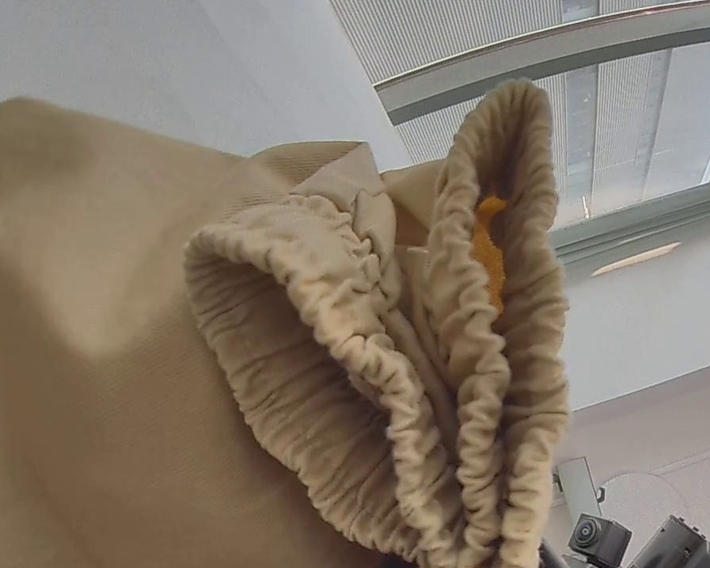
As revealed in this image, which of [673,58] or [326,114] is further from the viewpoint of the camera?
[673,58]

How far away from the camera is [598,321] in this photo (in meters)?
1.785

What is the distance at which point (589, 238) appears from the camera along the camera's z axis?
1.771 metres

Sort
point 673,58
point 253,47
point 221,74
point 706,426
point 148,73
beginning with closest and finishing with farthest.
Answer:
point 148,73 < point 221,74 < point 253,47 < point 673,58 < point 706,426

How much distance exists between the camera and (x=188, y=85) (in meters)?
0.314

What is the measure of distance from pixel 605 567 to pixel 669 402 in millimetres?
2534

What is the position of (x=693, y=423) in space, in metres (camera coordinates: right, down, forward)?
(2.031, 0.857, 1.851)

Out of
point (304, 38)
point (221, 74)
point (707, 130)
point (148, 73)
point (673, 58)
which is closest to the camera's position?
point (148, 73)

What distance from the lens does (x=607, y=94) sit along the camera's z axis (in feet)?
4.202

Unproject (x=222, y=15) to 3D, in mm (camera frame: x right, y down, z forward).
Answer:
(-150, -275, 391)

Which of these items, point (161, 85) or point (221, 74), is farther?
point (221, 74)

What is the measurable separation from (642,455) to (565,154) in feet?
6.117

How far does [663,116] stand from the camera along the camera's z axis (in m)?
1.349

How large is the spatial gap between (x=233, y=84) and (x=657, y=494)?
2.780 meters

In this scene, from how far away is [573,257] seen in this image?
184.0 cm

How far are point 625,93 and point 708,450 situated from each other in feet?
7.092

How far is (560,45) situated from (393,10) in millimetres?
548

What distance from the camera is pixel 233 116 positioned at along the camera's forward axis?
36.9 centimetres

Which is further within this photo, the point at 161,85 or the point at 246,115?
the point at 246,115

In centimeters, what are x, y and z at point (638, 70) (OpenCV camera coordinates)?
(98.7, -82.2, 117.2)

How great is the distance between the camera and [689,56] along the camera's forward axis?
3.576 feet

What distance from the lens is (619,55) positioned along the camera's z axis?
3.500ft

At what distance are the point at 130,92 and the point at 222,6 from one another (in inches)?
8.77
